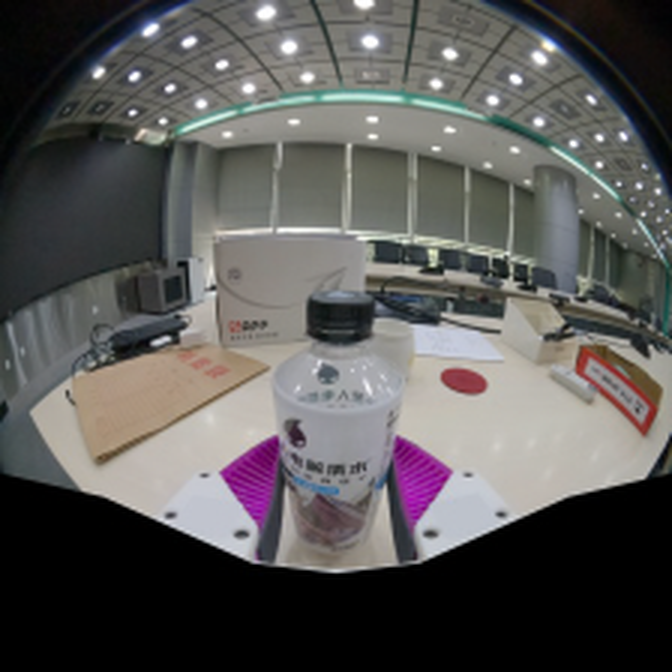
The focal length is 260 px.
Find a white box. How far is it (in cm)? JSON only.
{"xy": [265, 283], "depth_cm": 49.0}
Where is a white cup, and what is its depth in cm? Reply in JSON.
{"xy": [394, 340], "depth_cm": 38.6}
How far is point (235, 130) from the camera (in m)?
3.189
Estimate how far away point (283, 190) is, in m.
4.547
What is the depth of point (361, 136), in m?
3.755
